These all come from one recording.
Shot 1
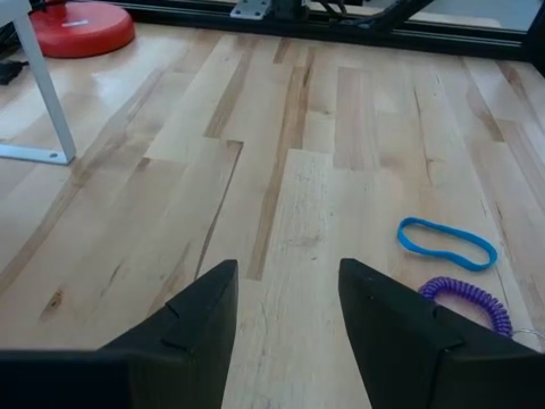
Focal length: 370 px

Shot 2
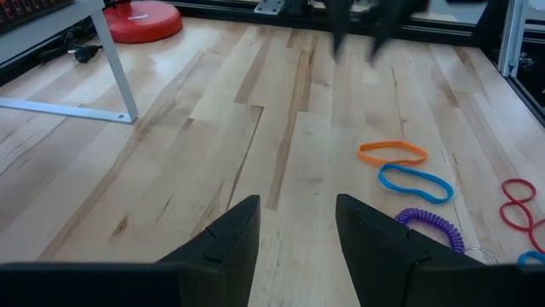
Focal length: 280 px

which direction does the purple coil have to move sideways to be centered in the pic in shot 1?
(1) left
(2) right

(1) left

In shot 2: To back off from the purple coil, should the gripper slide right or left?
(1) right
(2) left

(2) left

